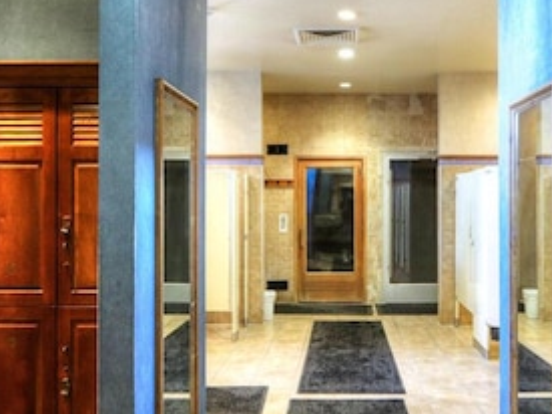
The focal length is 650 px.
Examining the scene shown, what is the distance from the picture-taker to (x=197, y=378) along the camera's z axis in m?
3.39

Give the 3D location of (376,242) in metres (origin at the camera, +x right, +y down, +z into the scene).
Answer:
(1.55, 0.53, 9.77)

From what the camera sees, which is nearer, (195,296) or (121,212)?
(121,212)

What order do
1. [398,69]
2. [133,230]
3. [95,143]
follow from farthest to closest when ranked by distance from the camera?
[398,69], [95,143], [133,230]

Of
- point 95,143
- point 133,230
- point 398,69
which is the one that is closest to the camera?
point 133,230

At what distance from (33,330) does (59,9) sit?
59.0 inches

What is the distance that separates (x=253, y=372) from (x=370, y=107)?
16.3ft

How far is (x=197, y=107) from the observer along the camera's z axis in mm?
3320

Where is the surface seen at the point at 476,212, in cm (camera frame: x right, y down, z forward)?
(220, 5, 687)

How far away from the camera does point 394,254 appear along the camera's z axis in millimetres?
9856

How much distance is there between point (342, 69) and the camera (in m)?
7.89

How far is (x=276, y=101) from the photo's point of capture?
32.2 ft

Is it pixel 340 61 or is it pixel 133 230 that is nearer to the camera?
pixel 133 230

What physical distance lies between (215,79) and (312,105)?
7.21ft

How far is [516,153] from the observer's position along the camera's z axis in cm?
304

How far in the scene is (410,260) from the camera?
9.85 metres

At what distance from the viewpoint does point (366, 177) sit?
968 cm

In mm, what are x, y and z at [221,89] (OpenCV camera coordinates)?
(-634, -1439, 7983)

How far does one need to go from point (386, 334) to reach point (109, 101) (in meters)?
5.96

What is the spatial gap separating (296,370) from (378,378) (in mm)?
795

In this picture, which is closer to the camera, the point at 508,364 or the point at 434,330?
the point at 508,364

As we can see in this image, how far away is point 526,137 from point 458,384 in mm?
3234

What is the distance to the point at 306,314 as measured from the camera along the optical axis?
29.8 feet
